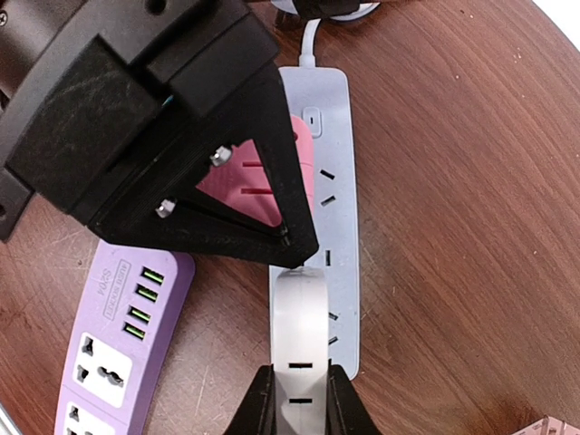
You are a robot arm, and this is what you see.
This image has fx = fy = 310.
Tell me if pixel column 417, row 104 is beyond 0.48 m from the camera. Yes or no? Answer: No
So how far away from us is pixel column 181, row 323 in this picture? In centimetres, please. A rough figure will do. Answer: 16 cm
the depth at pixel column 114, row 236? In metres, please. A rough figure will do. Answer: 0.07 m
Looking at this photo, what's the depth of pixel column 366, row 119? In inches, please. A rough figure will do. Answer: 8 in
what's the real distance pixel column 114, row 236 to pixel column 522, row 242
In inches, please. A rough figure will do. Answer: 10 in
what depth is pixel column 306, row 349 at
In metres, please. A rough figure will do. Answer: 0.08 m
